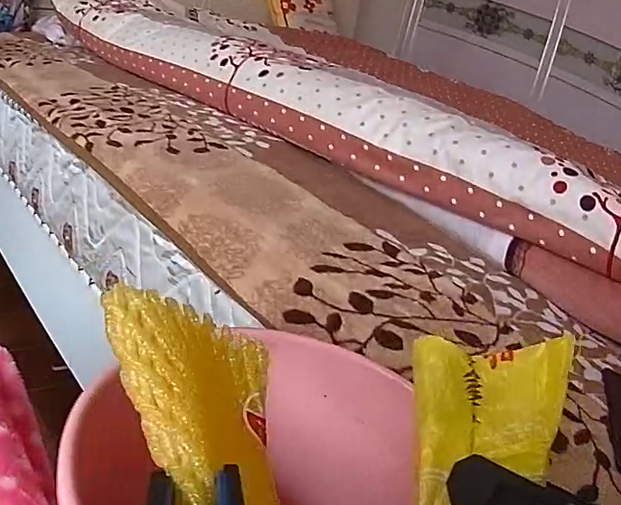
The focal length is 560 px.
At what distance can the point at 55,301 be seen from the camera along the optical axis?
84.5 centimetres

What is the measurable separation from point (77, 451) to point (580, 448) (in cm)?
33.4

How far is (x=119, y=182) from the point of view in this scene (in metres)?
0.62

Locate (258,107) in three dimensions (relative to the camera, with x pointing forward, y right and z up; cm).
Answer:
(81.6, -7.2, 21.7)

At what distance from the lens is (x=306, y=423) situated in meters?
0.34

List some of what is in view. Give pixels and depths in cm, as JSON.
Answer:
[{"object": "pink bin", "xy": [381, 397], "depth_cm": 33.3}]

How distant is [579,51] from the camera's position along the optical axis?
2.30 meters

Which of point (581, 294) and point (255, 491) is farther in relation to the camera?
point (581, 294)

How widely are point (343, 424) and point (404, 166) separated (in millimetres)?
390

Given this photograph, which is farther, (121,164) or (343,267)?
(121,164)

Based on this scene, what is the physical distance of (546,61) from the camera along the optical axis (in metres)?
2.43

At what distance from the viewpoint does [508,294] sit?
0.53m

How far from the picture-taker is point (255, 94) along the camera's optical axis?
0.82m

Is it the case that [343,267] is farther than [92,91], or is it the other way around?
[92,91]

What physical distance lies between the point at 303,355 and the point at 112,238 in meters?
0.41

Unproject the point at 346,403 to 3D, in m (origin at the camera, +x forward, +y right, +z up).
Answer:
(0.340, 0.024, -0.093)

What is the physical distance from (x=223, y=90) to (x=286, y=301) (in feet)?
1.72

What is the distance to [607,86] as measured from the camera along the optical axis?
87.78 inches
